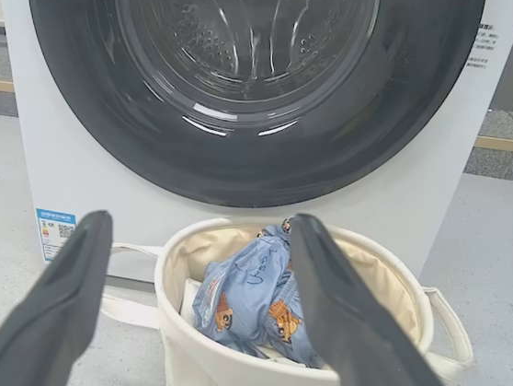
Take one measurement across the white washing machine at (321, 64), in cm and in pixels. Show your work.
True size ≈ 59.9 cm
Endpoints: (12, 64), (503, 64)
Size in pixels = 503 - 12 = 491 px
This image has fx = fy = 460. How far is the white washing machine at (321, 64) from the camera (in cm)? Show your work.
Distance from the camera = focal length · true size / size in pixels = 460 · 59.9 / 491 = 56.1 cm
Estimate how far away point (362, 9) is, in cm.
49.2
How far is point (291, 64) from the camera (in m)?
0.555
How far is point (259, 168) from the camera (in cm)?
57.7
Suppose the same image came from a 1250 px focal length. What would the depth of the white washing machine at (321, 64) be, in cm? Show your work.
Distance from the camera = focal length · true size / size in pixels = 1250 · 59.9 / 491 = 152.5 cm
